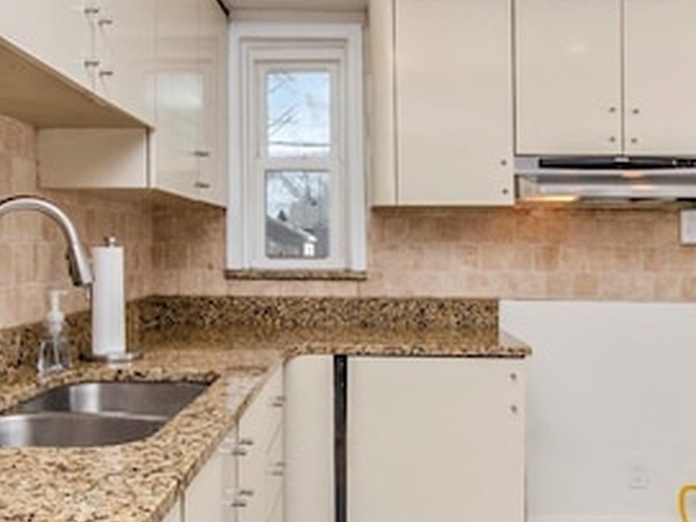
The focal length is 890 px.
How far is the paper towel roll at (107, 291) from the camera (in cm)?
246.5
